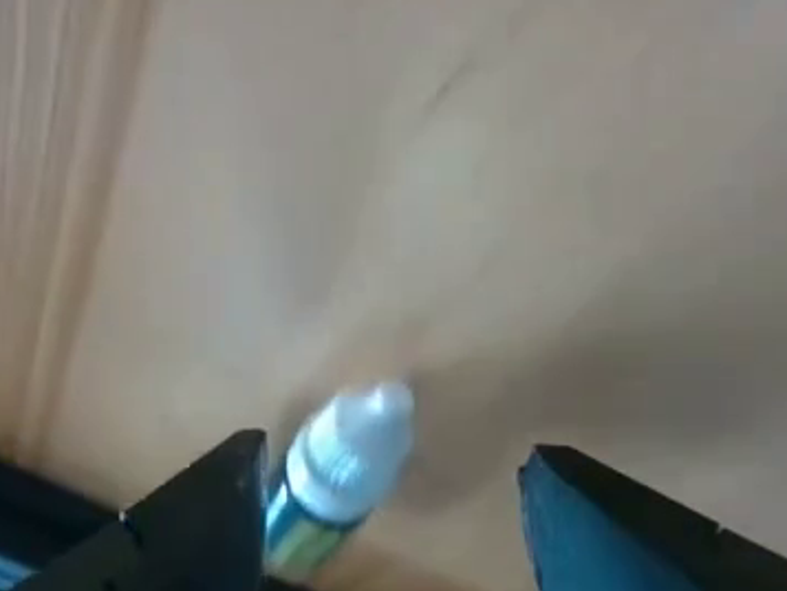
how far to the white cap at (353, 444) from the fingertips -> 0.014 metres
